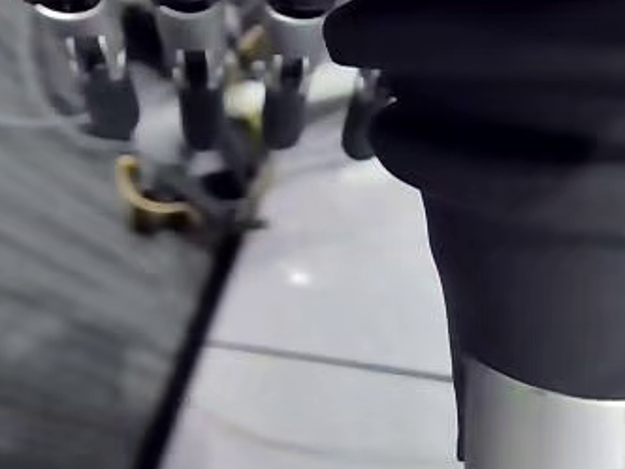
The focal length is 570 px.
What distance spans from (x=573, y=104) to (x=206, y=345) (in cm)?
82.6

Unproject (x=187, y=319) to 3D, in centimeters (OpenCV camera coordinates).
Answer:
(-20.3, 13.7, 90.0)

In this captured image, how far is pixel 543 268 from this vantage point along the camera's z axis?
0.236ft

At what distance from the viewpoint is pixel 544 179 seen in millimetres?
63

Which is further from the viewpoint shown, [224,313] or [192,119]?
[224,313]

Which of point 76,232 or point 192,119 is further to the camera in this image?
point 76,232

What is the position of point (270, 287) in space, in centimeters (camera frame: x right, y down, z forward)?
(-6.4, 7.8, 83.5)

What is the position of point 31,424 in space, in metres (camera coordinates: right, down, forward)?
(-0.376, 0.254, 0.717)

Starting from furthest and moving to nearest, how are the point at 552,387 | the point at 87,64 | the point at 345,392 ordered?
the point at 345,392
the point at 87,64
the point at 552,387

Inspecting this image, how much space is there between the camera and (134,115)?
0.167 meters

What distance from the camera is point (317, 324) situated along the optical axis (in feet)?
2.482

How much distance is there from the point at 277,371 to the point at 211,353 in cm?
13.0

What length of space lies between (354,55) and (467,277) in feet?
0.107

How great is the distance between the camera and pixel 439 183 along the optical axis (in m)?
0.070

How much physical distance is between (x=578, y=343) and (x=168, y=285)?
89.0 cm

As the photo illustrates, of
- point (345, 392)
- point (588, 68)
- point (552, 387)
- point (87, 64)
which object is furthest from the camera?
point (345, 392)

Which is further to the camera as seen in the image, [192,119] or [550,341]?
[192,119]

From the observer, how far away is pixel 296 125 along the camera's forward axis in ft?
0.636

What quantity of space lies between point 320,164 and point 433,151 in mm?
841

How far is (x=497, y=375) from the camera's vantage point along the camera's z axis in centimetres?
8.5

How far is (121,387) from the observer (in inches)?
33.36

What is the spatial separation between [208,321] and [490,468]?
0.804m

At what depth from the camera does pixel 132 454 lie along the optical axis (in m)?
0.815
